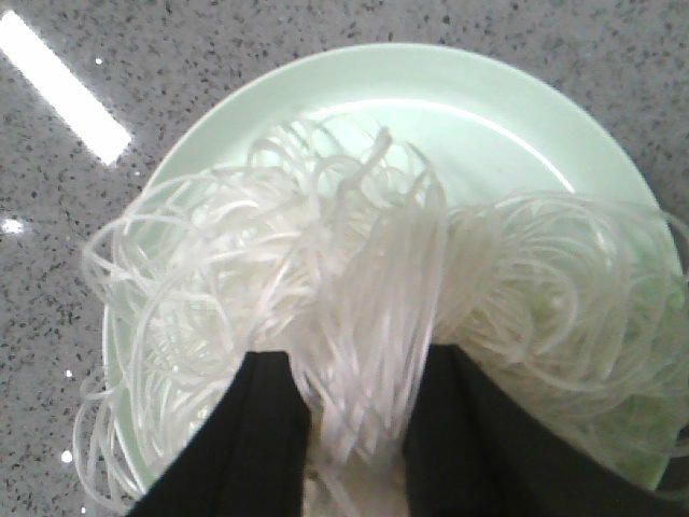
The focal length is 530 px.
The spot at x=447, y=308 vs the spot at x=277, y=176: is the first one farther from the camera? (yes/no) no
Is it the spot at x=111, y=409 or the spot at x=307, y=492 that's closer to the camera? the spot at x=307, y=492
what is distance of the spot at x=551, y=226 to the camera 16.7 centimeters
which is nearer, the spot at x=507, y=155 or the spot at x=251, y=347 the spot at x=251, y=347
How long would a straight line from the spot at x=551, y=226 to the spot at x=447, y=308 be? 5.9 centimeters
